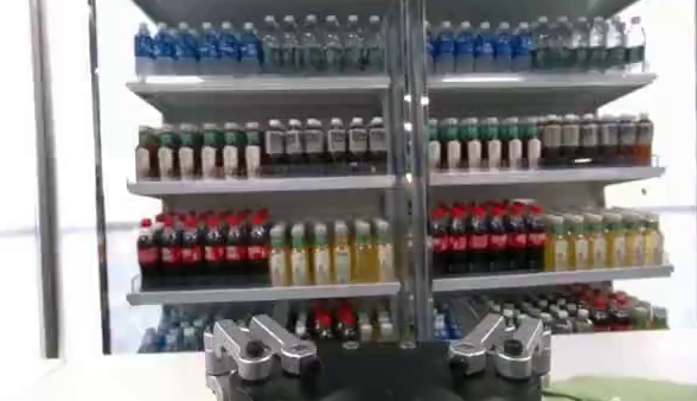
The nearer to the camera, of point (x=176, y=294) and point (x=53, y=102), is point (x=176, y=294).
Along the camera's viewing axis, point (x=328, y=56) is 1.39 meters out.
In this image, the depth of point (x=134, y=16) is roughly 1.74 meters.
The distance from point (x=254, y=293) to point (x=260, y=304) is 0.26 meters.
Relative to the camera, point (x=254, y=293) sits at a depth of 1.26 meters.
